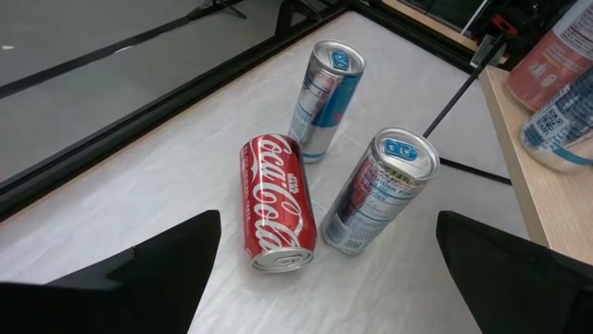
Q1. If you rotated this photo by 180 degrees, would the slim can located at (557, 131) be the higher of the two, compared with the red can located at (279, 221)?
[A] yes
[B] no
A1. B

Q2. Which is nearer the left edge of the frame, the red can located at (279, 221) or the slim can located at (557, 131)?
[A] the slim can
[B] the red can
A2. B

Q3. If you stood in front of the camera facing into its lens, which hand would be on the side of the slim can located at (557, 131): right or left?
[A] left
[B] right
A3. A

